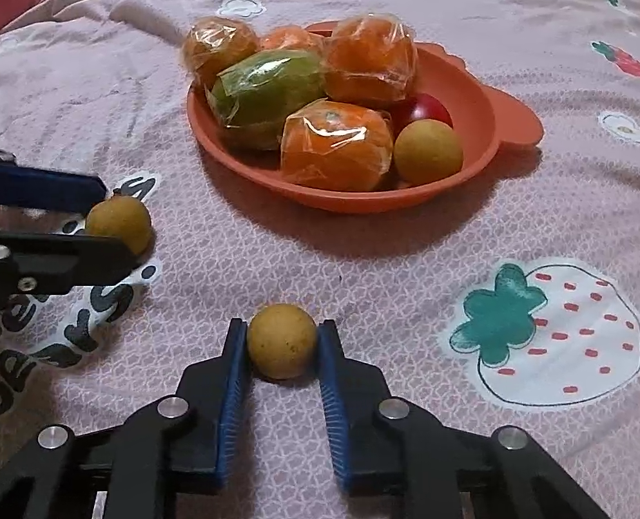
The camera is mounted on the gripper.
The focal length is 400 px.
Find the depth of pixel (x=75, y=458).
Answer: Its depth is about 6.1 centimeters.
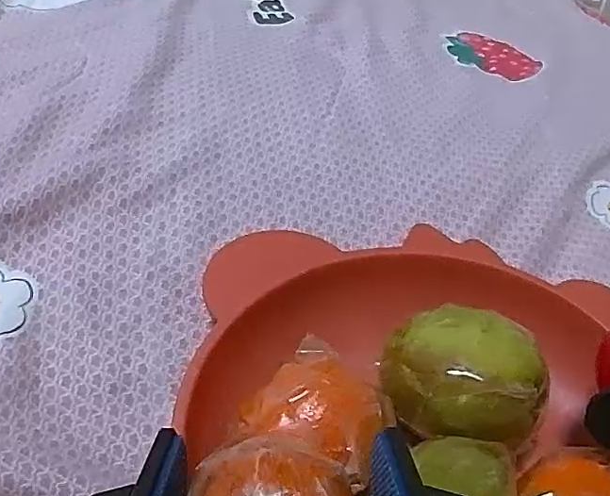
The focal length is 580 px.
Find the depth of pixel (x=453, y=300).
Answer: Its depth is about 19.0 centimeters.
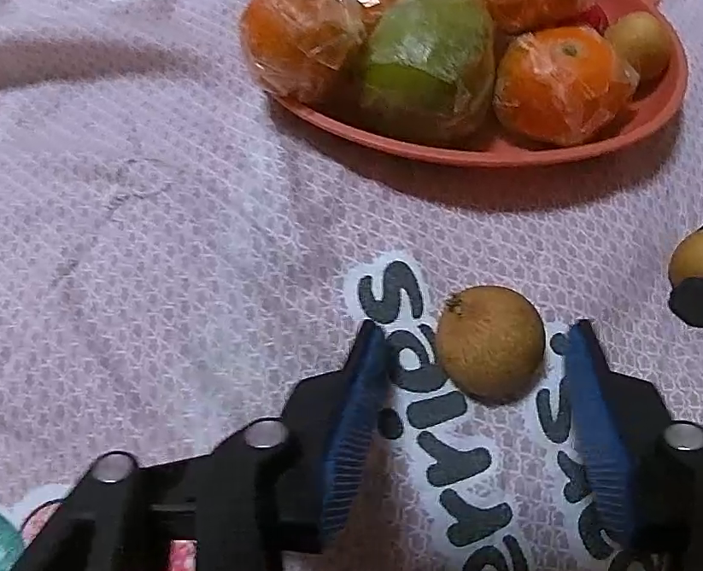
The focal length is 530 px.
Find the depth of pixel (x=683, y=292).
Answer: Its depth is about 13.0 centimeters.
